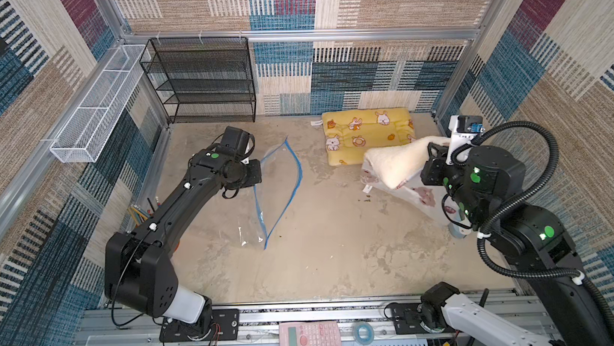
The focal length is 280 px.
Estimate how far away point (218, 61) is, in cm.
105.1
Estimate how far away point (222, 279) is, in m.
0.83
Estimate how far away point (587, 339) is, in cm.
37.4
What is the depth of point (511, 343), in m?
0.50
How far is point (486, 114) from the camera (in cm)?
96.2
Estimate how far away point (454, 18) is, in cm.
93.9
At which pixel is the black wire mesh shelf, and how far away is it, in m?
(198, 80), 1.108 m
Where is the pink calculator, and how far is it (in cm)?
(297, 340), 71.5 cm
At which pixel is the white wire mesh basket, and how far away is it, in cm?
(85, 135), 71.8 cm
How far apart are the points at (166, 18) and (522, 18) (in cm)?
105.9
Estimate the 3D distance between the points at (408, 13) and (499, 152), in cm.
66.4
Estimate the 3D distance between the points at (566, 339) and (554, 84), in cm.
58.2
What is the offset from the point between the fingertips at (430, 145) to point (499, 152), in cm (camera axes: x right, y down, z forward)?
0.5, 1.1, -20.0
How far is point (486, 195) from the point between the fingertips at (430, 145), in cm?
21.2
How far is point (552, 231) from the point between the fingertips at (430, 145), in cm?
26.7
